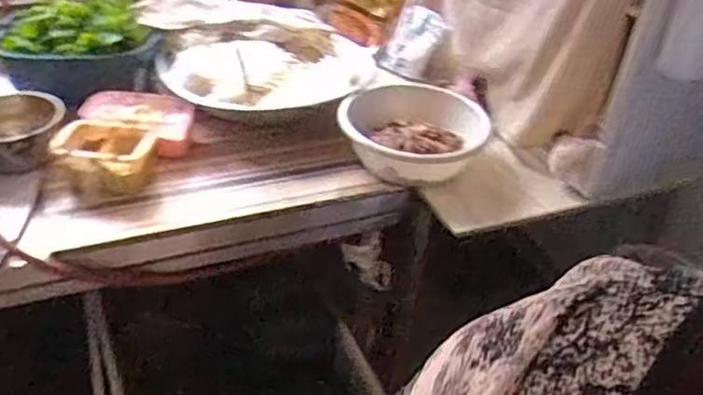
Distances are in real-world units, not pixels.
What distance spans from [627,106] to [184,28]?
2.729 feet

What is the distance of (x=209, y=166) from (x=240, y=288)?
243mm

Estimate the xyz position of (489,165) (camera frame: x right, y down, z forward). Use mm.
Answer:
(228, -53, 1095)

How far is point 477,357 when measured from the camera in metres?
0.248

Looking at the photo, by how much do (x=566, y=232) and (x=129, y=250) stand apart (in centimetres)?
77.2

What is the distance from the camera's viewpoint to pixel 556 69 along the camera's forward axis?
108.6 centimetres

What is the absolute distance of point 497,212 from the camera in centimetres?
106.1

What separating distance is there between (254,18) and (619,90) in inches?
28.12

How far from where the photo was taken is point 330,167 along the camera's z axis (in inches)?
45.49

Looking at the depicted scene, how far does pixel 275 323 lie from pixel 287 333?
1.29 inches

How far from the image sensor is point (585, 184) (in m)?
1.091

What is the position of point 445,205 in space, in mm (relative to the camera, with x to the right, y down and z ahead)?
(149, 13, 1051)

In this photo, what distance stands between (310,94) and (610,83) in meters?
0.544

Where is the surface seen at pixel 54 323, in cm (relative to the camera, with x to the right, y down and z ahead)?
(-57.3, 24.4, 127.2)

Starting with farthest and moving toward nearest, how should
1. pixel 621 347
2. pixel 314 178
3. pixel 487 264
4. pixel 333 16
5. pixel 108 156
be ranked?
pixel 333 16 → pixel 487 264 → pixel 314 178 → pixel 108 156 → pixel 621 347

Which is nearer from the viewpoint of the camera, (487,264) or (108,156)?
(108,156)

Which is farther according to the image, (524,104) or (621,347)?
(524,104)

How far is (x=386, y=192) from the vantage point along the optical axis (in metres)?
1.103

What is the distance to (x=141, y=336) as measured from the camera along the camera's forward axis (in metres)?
1.191

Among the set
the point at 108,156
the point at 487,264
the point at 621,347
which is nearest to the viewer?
the point at 621,347

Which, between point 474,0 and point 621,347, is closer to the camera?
point 621,347

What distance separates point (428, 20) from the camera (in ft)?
4.484

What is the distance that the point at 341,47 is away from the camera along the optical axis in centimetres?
135.1
